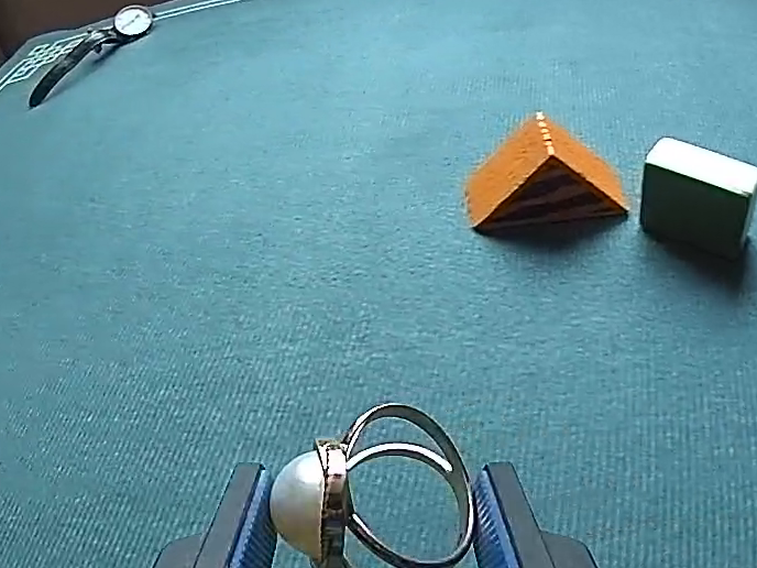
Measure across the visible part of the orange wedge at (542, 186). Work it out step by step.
True span ≈ 4.2 cm
Endpoints: (532, 115), (549, 227)
Span in pixels = sqrt((549 - 532)^2 + (227 - 115)^2) = 113 px
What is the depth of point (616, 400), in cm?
18.7
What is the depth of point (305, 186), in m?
0.288
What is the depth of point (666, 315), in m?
0.205
